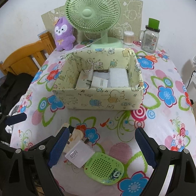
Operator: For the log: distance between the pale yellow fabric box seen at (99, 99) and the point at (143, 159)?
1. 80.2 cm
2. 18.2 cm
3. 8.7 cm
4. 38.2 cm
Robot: 2. 18.2 cm
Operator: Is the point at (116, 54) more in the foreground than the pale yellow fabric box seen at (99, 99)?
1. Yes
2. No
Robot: 2. No
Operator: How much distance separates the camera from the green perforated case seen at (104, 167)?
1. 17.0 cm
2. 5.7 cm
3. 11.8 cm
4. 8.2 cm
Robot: 1. 17.0 cm
